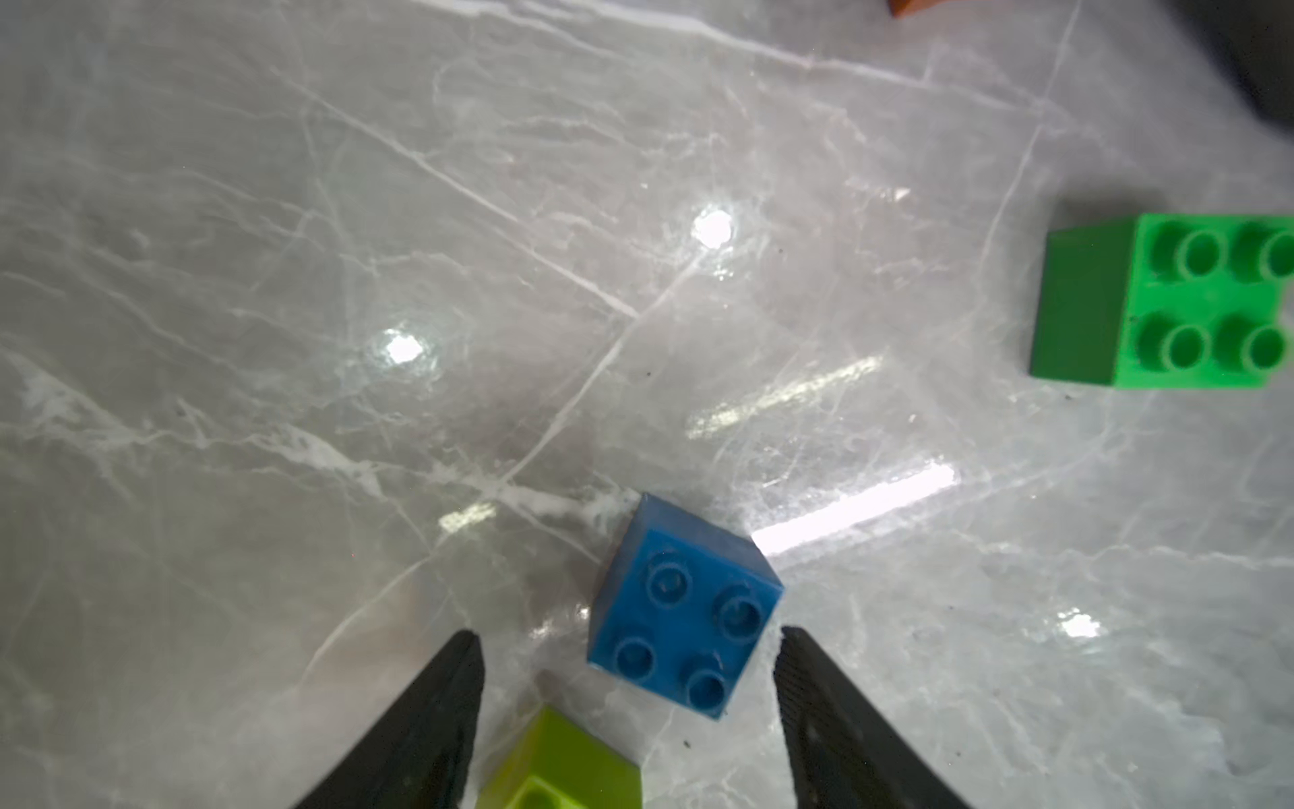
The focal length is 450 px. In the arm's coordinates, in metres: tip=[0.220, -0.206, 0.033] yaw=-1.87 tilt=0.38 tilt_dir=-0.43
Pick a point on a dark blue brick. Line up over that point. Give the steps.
Dark blue brick: at (683, 624)
Where the gripper would land: (633, 654)
Gap right in the picture ≈ 0.011 m
Gap up in the picture ≈ 0.005 m
Picture right, in the arm's axes = (cos(yaw), sin(yaw)) = (cos(-1.87), sin(-1.87)) = (-0.295, -0.956)
Picture up, in the arm's axes = (-sin(yaw), cos(yaw)) = (0.956, -0.295)
Move = gap right · picture right + gap up · picture up = 0.011 · (-0.295, -0.956) + 0.005 · (0.956, -0.295) = (0.002, -0.012) m
New position = tip + move = (0.220, -0.206) + (0.002, -0.012) = (0.222, -0.218) m
Distance to move = √(0.002² + (-0.012)²) = 0.012 m
Lined up before moving (within 0.02 m)? 0.012 < 0.02, so yes
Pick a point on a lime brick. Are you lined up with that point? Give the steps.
Lime brick: at (560, 764)
Where the gripper would land: (633, 654)
Gap right in the picture ≈ -0.017 m
Gap up in the picture ≈ -0.030 m
Picture right, in the arm's axes = (cos(yaw), sin(yaw)) = (cos(-1.87), sin(-1.87)) = (-0.295, -0.956)
Picture up, in the arm's axes = (-sin(yaw), cos(yaw)) = (0.956, -0.295)
Move = gap right · picture right + gap up · picture up = -0.017 · (-0.295, -0.956) + (-0.030) · (0.956, -0.295) = (-0.024, 0.025) m
New position = tip + move = (0.220, -0.206) + (-0.024, 0.025) = (0.196, -0.181) m
Distance to move = √((-0.024)² + 0.025²) = 0.035 m
Lined up (within 0.02 m)? 0.035 ≥ 0.02, so no
